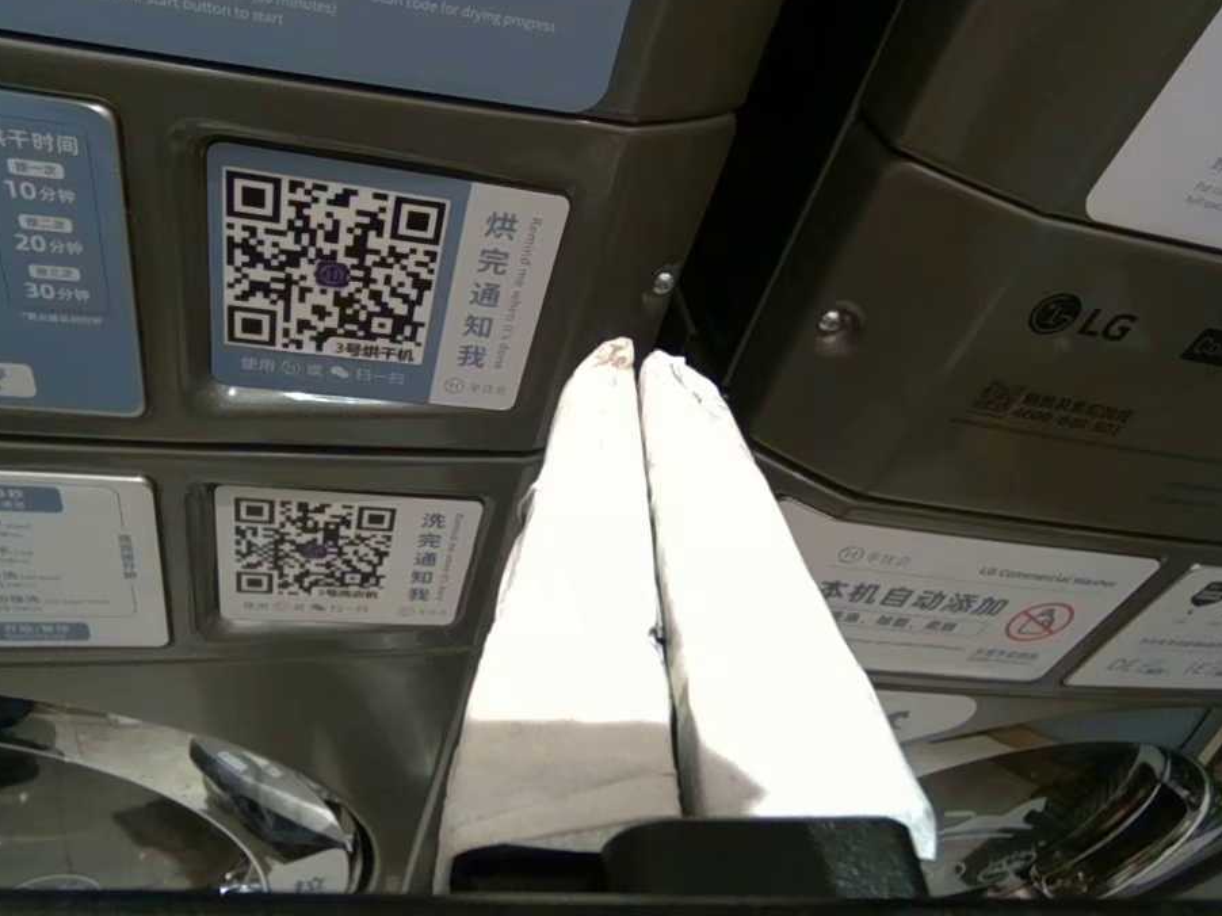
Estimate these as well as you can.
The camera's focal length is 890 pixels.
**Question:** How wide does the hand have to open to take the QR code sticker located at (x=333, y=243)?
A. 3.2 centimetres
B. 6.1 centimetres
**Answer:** B

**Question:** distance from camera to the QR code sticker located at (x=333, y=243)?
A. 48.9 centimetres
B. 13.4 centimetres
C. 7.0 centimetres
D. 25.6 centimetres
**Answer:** D

